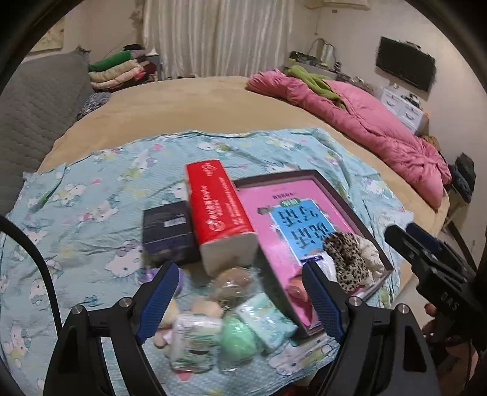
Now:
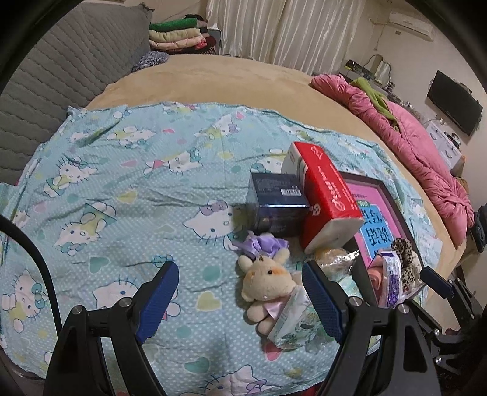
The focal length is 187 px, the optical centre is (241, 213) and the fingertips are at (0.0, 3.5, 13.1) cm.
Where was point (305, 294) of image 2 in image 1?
[178, 323]
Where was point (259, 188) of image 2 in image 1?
[145, 226]
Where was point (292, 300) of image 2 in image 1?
[173, 328]
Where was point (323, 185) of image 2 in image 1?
[201, 206]
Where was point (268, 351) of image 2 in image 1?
[179, 372]
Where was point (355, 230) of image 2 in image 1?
[253, 243]
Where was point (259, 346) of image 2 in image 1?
[169, 367]
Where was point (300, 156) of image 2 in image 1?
[188, 180]
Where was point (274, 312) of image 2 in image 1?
[168, 338]
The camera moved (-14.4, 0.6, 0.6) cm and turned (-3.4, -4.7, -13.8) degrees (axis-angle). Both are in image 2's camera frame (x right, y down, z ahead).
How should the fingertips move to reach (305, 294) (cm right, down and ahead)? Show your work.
In image 1: (178, 323)
Lens distortion: too large to triangulate
Depth ≈ 17.3 cm
Right of the camera ≈ 6.6 cm
Down from the camera ≈ 8.4 cm
From the fingertips = (right, down, depth) - fingertips = (6.6, 8.4, 17.3) - (0.0, 3.5, 13.1) = (6.6, 4.9, 4.2) cm
Between the fingers? no
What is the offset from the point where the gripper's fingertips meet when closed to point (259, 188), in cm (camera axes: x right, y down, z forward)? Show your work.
In image 1: (145, 226)
Lens distortion: too large to triangulate
Depth ≈ 25.5 cm
Right of the camera = (x - centre x) × depth / focal length = (259 - 241) × 25.5 / 187 = 2.5 cm
Down from the camera = (y - centre y) × depth / focal length = (188 - 213) × 25.5 / 187 = -3.4 cm
From the fingertips = (right, down, depth) - fingertips = (2.5, -3.4, 25.5) - (0.0, 3.5, 13.1) = (2.5, -6.9, 12.4) cm
Between the fingers? no
